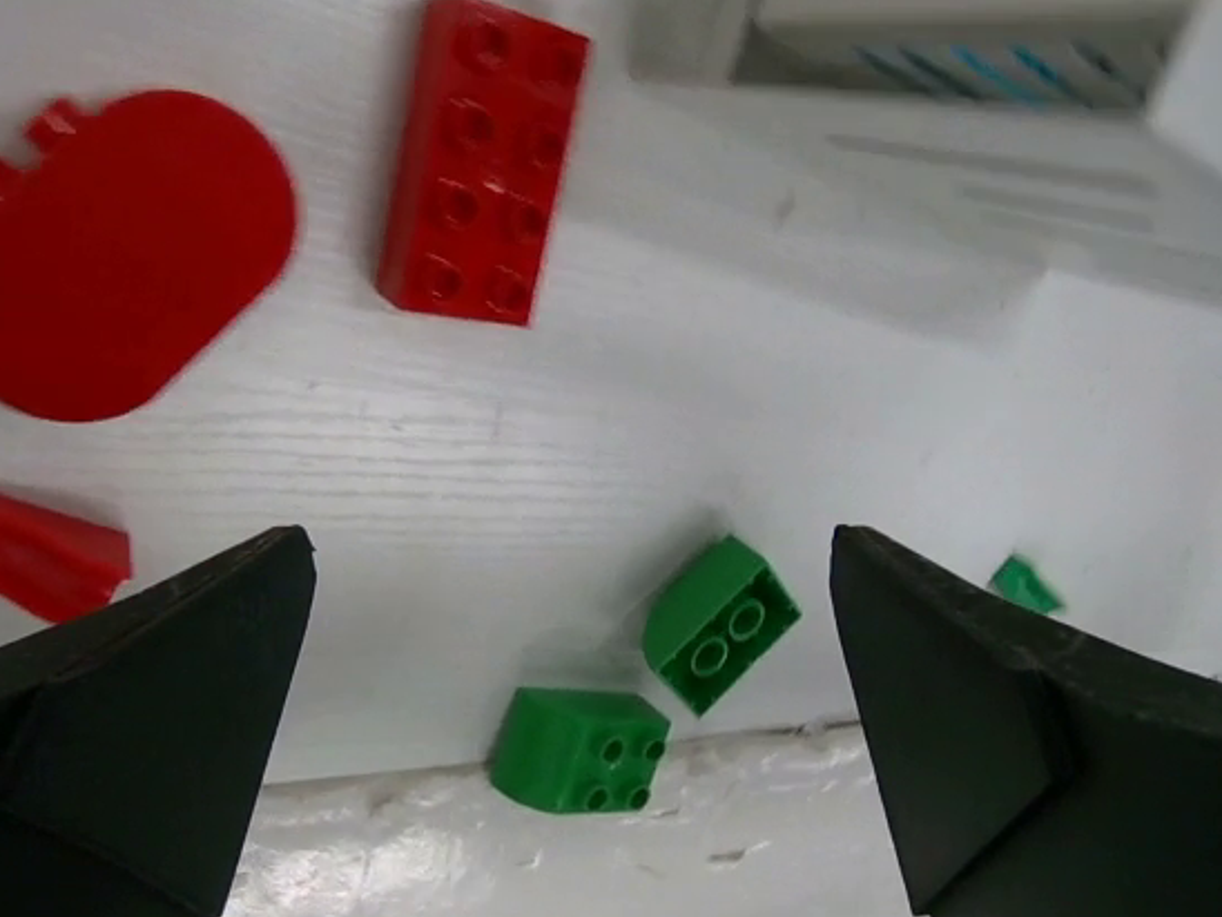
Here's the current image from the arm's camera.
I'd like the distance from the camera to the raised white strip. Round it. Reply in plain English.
Maybe 30 centimeters.

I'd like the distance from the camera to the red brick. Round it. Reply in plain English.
Maybe 18 centimeters.

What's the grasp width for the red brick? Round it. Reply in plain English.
roughly 3 centimeters

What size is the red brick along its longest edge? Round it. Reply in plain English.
6 centimeters end to end.

